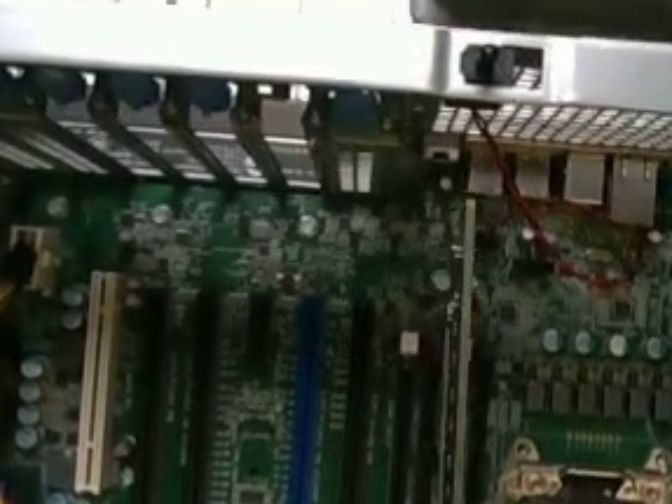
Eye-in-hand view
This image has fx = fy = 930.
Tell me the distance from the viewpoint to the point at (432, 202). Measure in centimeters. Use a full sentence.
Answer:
Seen from the camera, the point at (432, 202) lies at a depth of 37.4 cm.
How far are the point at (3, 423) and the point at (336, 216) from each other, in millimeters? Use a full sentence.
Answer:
The actual distance between the point at (3, 423) and the point at (336, 216) is close to 157 mm.
